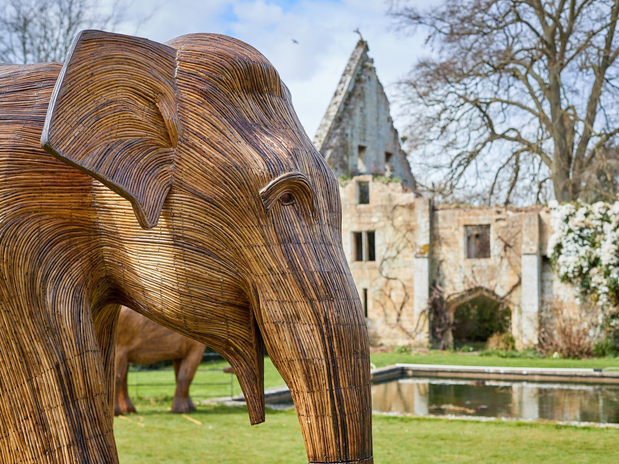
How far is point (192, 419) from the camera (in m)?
8.97
